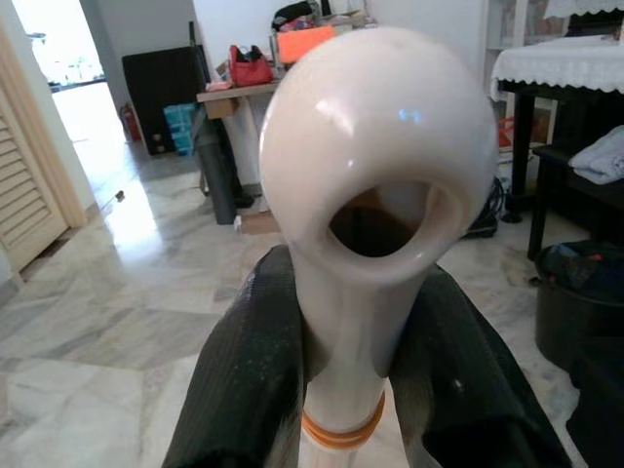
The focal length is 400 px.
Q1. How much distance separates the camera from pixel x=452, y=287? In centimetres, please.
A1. around 7.5 centimetres

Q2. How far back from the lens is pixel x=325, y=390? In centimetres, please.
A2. around 8.6 centimetres

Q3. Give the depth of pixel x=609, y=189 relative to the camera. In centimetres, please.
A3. around 101.9 centimetres

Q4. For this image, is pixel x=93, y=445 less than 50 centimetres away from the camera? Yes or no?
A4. no

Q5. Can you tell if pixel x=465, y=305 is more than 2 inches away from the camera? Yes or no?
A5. yes

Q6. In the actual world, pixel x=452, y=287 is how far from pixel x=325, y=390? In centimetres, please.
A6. around 3.6 centimetres

